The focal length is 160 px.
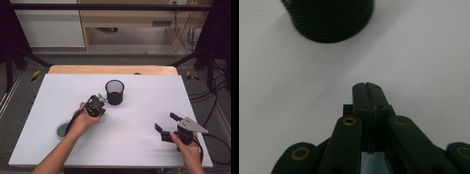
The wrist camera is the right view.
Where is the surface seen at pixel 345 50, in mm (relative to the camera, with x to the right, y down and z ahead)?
(-8, -32, 140)

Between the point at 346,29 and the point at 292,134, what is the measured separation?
9.6 centimetres

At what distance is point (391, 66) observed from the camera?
5.22 inches

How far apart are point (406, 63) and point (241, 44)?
156 mm

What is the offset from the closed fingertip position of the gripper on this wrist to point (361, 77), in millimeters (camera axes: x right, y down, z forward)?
(0, -15, 18)

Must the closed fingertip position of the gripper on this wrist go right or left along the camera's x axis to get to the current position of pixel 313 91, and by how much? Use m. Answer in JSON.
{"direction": "left", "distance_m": 0.040}

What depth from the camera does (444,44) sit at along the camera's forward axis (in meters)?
0.135

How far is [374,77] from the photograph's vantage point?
0.429ft

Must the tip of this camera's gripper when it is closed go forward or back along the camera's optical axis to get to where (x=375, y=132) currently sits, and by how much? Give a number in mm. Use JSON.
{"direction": "back", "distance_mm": 46}

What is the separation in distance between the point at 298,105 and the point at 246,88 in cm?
5.2

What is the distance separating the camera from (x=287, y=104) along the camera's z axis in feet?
0.422

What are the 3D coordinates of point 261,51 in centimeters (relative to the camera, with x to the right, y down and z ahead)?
(-8.8, -3.3, 14.5)

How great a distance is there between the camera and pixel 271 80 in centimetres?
13.6

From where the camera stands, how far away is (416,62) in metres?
0.132

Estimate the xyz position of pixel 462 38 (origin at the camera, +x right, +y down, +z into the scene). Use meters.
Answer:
(0.092, -0.042, 0.136)

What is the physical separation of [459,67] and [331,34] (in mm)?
109

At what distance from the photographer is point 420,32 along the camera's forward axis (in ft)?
0.460

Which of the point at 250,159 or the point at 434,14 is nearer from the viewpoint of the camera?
the point at 250,159

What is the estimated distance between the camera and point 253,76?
0.138 m

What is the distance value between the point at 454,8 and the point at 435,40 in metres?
0.038

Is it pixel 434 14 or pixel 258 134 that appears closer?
pixel 258 134

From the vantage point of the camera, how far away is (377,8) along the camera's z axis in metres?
0.150

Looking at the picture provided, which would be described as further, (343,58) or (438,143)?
(343,58)

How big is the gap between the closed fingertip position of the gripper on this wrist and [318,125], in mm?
41

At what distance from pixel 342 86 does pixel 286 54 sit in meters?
0.062
